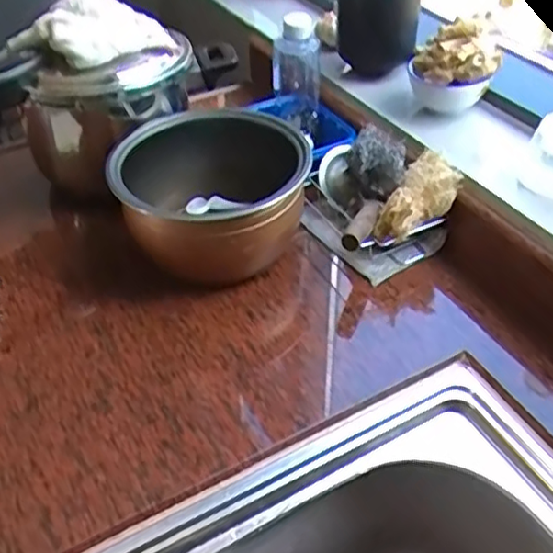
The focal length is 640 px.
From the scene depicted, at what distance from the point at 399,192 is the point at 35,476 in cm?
42.0

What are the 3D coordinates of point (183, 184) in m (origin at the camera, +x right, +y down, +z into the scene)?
(-0.107, -0.106, 0.732)

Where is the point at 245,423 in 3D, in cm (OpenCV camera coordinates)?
(-2.6, 12.5, 54.2)

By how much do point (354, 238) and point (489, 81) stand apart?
0.261 m

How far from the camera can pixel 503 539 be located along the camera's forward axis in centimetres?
62.6

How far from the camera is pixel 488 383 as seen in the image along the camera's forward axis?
1.889 ft

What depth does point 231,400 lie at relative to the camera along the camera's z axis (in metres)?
0.560

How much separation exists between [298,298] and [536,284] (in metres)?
0.230

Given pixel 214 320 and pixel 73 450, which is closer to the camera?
pixel 73 450

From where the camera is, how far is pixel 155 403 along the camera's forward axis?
560 millimetres

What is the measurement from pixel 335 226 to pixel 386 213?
0.316 ft

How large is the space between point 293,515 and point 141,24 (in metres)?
0.536

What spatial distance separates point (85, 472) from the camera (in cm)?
51.5

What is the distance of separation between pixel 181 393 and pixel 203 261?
13.2cm

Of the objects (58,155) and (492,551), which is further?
(58,155)

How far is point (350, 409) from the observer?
55.5 cm

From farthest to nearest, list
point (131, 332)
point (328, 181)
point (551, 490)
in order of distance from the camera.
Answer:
point (328, 181)
point (131, 332)
point (551, 490)

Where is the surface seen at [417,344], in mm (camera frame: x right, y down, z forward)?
(143, 69, 647)

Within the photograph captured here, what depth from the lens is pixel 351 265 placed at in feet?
2.201

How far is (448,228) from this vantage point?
68.3cm

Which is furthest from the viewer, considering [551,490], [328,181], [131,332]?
[328,181]

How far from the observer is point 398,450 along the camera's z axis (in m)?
0.556

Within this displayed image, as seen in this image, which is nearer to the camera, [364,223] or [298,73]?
[364,223]
